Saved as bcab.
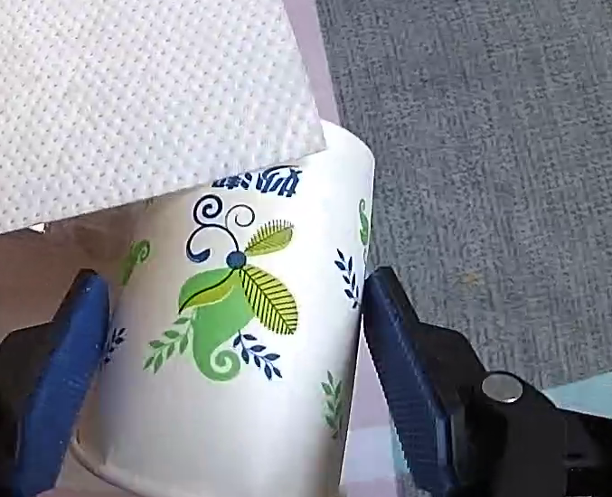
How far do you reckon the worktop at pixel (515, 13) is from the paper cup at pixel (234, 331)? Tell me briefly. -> Around 12.8 centimetres.
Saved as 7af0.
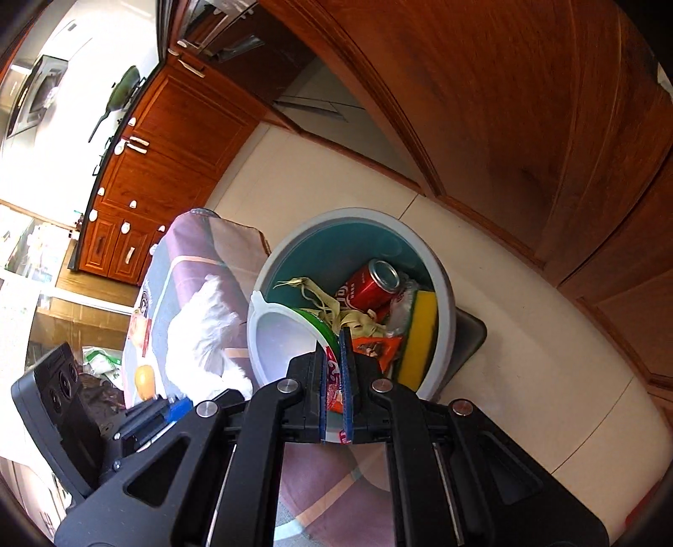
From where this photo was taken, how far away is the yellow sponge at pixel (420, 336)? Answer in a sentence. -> The camera is 25.8 centimetres from the yellow sponge at pixel (420, 336).
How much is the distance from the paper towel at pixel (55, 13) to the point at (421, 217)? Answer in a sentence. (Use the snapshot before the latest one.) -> That's roughly 11.0 centimetres.
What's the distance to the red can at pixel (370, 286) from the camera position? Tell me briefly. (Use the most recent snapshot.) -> Around 33.4 centimetres.
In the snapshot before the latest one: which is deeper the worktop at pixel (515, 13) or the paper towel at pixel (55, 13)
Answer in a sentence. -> It would be the worktop.
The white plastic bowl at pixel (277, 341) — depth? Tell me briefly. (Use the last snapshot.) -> Depth: 15.5 centimetres.
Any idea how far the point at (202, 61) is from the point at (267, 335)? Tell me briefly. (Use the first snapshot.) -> roughly 5.7 centimetres
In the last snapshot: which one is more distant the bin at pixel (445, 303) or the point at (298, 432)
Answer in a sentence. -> It would be the bin at pixel (445, 303).
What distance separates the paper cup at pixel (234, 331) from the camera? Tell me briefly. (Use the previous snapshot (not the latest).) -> Roughly 9.9 centimetres from the viewpoint.
